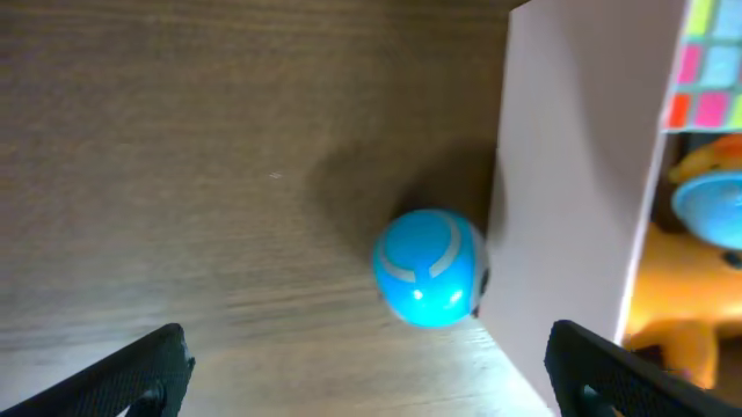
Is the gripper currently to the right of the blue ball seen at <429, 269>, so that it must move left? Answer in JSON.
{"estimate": false}
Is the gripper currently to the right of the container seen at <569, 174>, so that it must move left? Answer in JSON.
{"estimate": false}
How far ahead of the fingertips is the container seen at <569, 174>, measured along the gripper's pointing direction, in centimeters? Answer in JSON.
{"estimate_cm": 7.3}
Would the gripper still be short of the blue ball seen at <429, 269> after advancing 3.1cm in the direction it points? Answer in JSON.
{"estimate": true}
